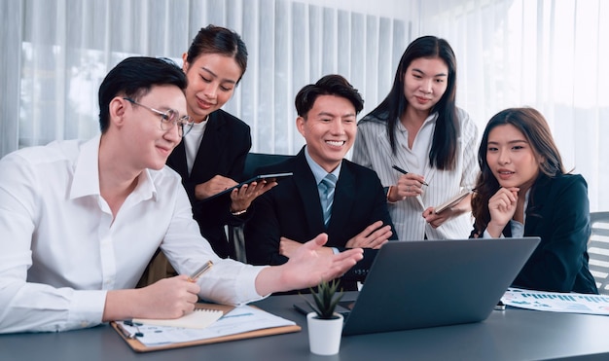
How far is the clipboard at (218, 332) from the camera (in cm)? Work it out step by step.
Opposite edges: (124, 340), (284, 318)
Real size ≈ 29.3 cm
Size in the image = √((284 − 124)² + (340 − 318)²) = 162 px
Focal length ≈ 530 px
Distance from the camera = focal length × real size ÷ size in the image = 530 × 29.3 ÷ 162 = 95.9 cm
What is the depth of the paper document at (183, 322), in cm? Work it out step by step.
Opposite edges: (133, 318), (219, 318)
Real size ≈ 16.9 cm
Size in the image = 219 − 133 = 86 px
Distance from the camera = focal length × real size ÷ size in the image = 530 × 16.9 ÷ 86 = 104.2 cm
